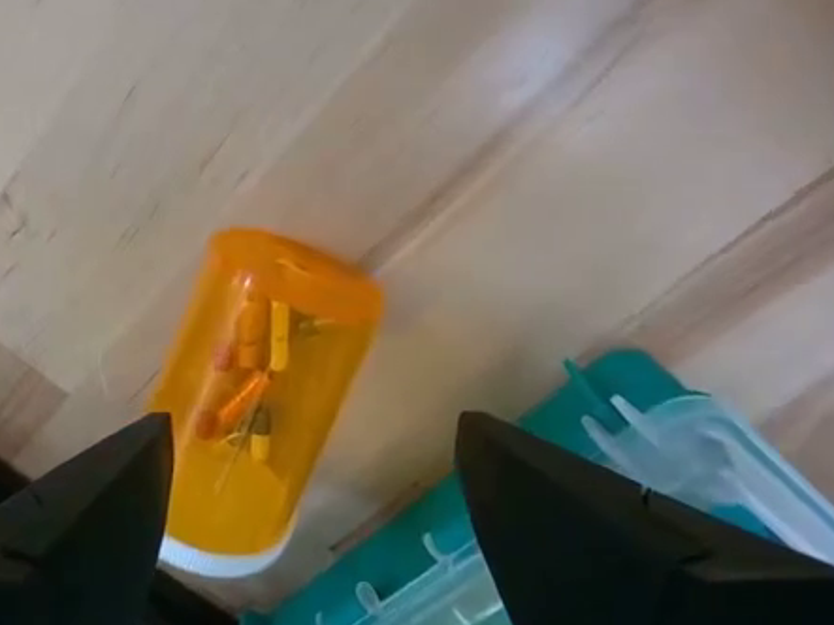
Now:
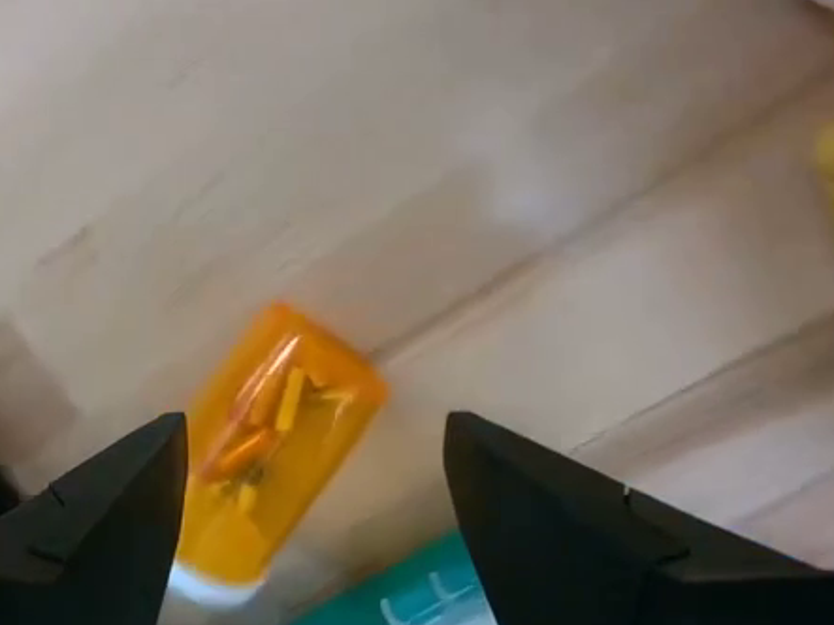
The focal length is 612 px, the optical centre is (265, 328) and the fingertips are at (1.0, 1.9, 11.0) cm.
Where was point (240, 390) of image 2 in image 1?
[213, 338]
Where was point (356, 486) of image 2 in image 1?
[379, 403]
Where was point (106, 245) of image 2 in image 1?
[33, 204]
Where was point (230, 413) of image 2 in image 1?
[210, 363]
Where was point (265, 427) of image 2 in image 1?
[259, 369]
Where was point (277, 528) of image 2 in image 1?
[295, 471]
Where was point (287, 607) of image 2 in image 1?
[326, 546]
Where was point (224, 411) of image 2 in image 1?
[201, 363]
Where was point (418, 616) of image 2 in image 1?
[463, 549]
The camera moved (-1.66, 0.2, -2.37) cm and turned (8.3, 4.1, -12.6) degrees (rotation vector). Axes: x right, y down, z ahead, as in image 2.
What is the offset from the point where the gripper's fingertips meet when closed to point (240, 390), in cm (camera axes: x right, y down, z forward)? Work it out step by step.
Match in image 1: (213, 338)
Lens distortion: small
Without the rotation = (213, 338) rotated by (-8.3, -4.1, 12.6) degrees = (157, 411)
Disparity in x = 157 − 240 = -83 px
Pixels from centre = 157 − 265 = -108 px
Depth = (focal length × move right − pixels from centre × move ahead) ÷ disparity = (612 × (-1.66) − (-108) × (-2.37)) ÷ (-83) = (-1015.92 − 255.96) ÷ (-83) = -1271.88 ÷ (-83) = 15.3 cm
Right of the camera = (x − centre x) × depth ÷ focal length = (240 − 265) × 15.3 ÷ 612 = -0.6 cm
Down from the camera = (y − centre y) × depth ÷ focal length = (390 − 328) × 15.3 ÷ 612 = 1.6 cm
From the fingertips = (right, down, depth) − fingertips = (-0.6, 1.6, 15.3) − (1.0, 1.9, 11.0) = (-1.6, -0.3, 4.3) cm
Would closing now pinch that exact spot? no
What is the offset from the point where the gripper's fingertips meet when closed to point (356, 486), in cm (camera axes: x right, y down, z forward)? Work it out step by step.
Match in image 1: (379, 403)
Lens distortion: small
Without the rotation = (379, 403) rotated by (-8.3, -4.1, 12.6) degrees = (308, 512)
Disparity in x = 308 − 356 = -48 px
Pixels from centre = 308 − 265 = 43 px
Depth = (focal length × move right − pixels from centre × move ahead) ÷ disparity = (612 × (-1.66) − 43 × (-2.37)) ÷ (-48) = (-1015.92 − (-101.91)) ÷ (-48) = -914.01 ÷ (-48) = 19.0 cm
Right of the camera = (x − centre x) × depth ÷ focal length = (356 − 265) × 19.0 ÷ 612 = 2.8 cm
Down from the camera = (y − centre y) × depth ÷ focal length = (486 − 328) × 19.0 ÷ 612 = 4.9 cm
From the fingertips = (right, down, depth) − fingertips = (2.8, 4.9, 19.0) − (1.0, 1.9, 11.0) = (1.8, 3.0, 8.0) cm
Would closing now pinch that exact spot? no
